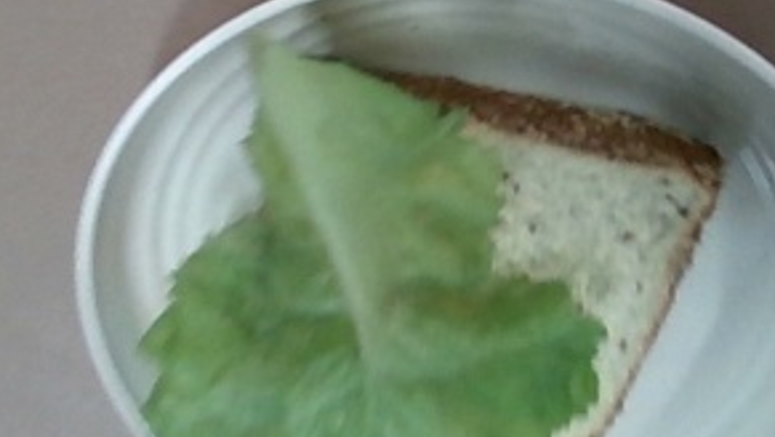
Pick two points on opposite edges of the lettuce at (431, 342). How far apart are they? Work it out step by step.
Physical span: about 10.7 cm
Endpoints: (193, 253), (589, 402)
Span in the image = sqrt((589 - 193)^2 + (402 - 253)^2) = 423 px
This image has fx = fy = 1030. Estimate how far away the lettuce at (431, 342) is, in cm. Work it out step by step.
Depth = focal length * physical span / span in the image = 1030 * 10.7 / 423 = 26.1 cm
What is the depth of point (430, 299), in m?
0.242
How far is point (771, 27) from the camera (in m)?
0.230
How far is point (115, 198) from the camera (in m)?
0.258
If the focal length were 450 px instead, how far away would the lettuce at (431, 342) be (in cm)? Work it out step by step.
Depth = focal length * physical span / span in the image = 450 * 10.7 / 423 = 11.4 cm
